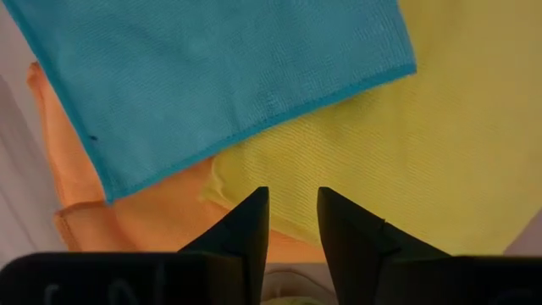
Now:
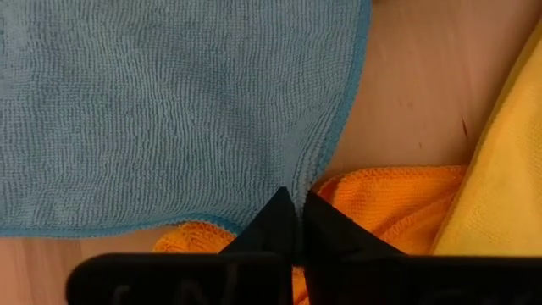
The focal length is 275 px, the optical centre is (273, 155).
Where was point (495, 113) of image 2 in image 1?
out of view
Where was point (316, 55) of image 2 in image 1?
out of view
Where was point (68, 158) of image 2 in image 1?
out of view
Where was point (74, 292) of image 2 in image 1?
on the gripper
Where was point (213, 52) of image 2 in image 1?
out of view
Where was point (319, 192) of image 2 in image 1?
on the gripper
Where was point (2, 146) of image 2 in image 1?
out of view
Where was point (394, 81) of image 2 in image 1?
out of view
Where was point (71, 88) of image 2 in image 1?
out of view
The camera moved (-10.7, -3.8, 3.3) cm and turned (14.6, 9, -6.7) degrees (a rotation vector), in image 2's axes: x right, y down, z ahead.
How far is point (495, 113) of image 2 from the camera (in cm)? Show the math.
In image 1: out of view, so can't triangulate
Depth by eye ≈ 13.0 cm
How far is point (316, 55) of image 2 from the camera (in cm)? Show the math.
In image 1: out of view, so can't triangulate
Depth by eye ≈ 12.2 cm
